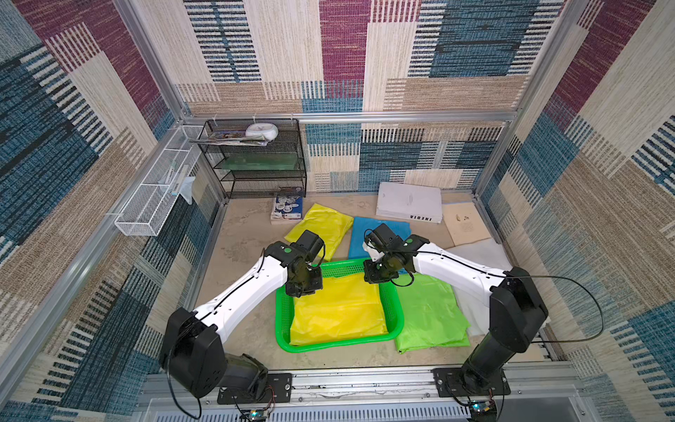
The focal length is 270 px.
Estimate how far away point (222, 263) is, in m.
1.015
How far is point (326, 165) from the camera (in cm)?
114.9
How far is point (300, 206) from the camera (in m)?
1.160
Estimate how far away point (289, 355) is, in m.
0.806
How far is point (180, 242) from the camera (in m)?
0.944
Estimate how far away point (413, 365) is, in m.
0.794
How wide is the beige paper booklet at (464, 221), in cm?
17.4
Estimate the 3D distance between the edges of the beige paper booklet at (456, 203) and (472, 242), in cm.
18.7
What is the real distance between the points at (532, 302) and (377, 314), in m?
0.430
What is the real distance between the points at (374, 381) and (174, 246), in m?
0.774
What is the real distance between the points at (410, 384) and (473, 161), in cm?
89.8
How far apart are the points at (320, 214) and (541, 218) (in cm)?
78.7
